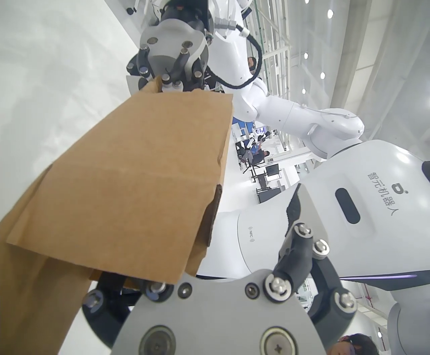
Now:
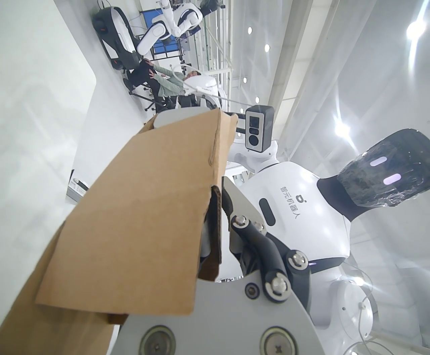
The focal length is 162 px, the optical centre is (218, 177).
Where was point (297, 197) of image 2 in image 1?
[394, 186]
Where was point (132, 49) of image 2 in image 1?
hidden
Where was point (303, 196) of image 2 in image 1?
[402, 185]
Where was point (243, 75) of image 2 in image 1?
[304, 50]
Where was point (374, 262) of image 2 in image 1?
out of view
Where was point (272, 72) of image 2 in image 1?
[340, 39]
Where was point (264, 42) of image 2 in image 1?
[326, 8]
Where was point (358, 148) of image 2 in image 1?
out of view
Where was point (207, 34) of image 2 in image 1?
[259, 16]
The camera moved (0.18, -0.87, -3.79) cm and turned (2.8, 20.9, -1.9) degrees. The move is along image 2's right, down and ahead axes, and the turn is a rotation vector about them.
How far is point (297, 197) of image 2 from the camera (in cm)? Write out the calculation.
Match in image 1: (394, 186)
Lens distortion: too large to triangulate
Estimated depth: about 36.5 cm
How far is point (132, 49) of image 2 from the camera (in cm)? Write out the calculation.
Match in image 1: hidden, so can't triangulate
Estimated depth: about 193.3 cm
